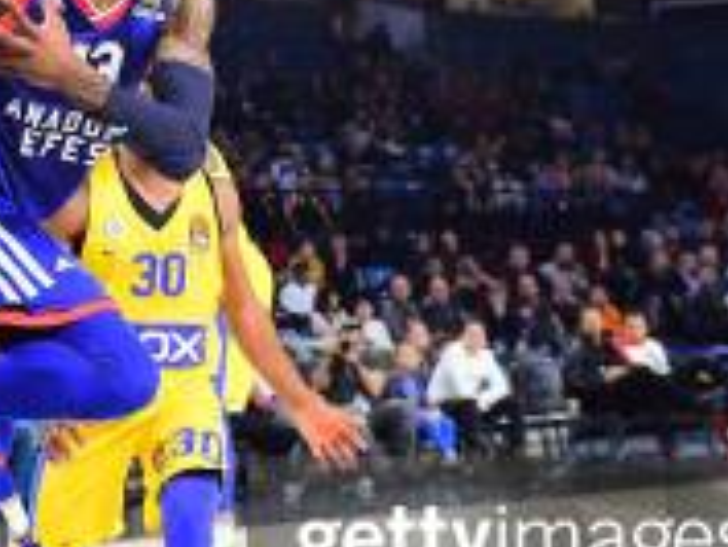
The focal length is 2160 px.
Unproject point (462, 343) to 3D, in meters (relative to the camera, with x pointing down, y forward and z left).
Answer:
(0.47, 14.79, -0.65)

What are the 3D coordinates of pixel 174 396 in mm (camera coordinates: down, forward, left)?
(297, 5201, 453)

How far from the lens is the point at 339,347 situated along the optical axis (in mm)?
13693

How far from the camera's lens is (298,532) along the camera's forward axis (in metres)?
9.42

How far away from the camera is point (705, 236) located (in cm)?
2355

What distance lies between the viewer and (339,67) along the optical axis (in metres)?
26.6

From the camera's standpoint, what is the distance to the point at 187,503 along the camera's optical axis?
4994 mm

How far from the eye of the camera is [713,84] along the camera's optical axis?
33.3m

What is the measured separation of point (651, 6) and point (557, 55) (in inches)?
211

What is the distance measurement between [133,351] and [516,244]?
16879 millimetres

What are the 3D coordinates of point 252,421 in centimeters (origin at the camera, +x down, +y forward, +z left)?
(87, 1274, 65)

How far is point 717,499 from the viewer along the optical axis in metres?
12.3

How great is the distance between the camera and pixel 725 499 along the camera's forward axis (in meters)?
12.3

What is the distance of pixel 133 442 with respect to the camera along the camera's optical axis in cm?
528
